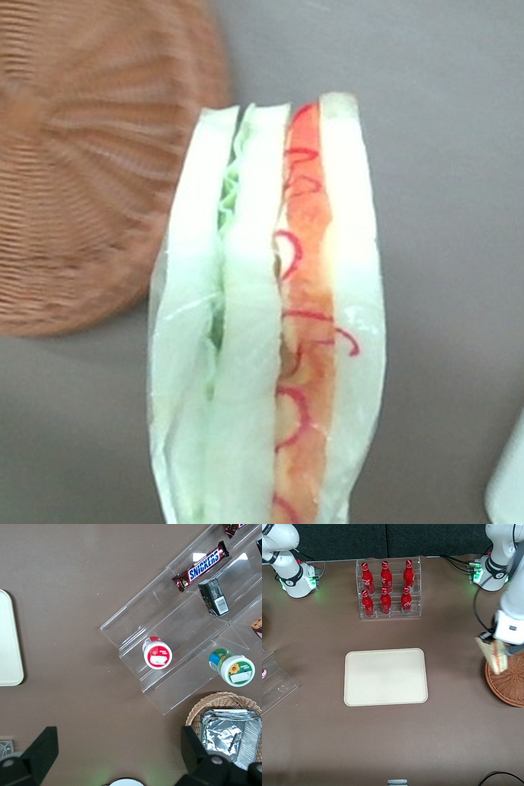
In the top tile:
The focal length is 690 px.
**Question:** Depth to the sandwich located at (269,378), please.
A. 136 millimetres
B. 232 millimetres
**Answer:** A

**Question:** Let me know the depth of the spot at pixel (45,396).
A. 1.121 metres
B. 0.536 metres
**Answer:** B

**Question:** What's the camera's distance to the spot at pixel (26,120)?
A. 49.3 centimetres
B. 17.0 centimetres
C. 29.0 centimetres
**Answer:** A

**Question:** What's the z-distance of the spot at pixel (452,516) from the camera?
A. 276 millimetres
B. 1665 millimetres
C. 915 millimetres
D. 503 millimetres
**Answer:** D

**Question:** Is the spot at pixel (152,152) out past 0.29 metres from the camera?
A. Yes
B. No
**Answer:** A

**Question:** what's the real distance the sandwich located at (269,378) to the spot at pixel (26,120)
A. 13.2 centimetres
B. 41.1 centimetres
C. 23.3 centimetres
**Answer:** B

